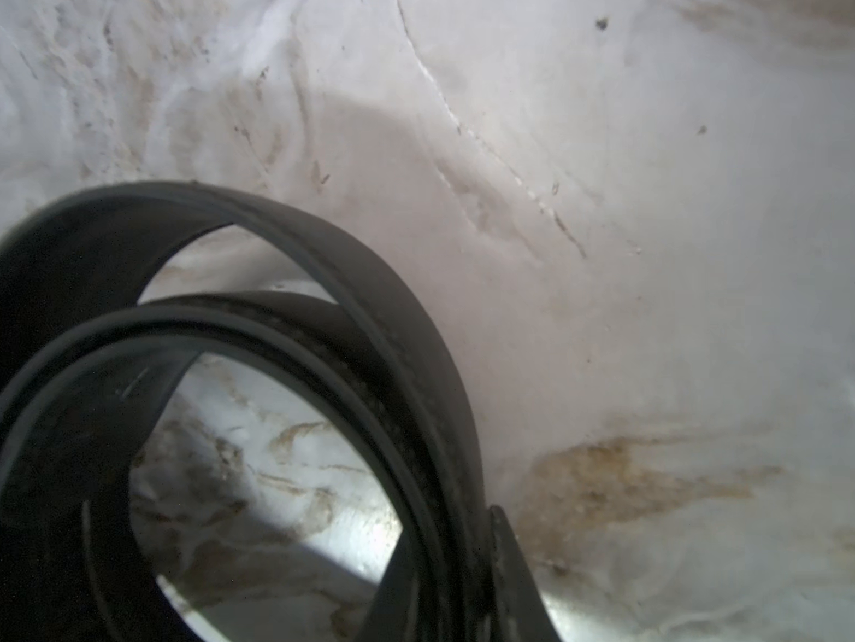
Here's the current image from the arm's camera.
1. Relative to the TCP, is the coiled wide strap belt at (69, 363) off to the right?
No.
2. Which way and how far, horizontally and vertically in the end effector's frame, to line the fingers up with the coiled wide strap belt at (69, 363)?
94 mm left / 39 mm up.
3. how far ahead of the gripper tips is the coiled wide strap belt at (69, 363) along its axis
11 mm.
